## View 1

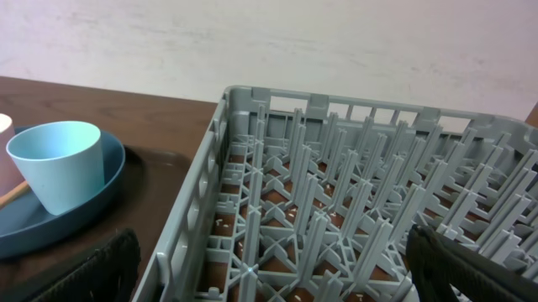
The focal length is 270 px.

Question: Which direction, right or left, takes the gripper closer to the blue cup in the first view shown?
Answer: left

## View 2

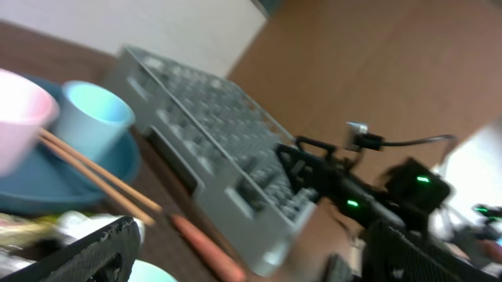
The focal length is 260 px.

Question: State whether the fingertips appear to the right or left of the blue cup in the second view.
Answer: right

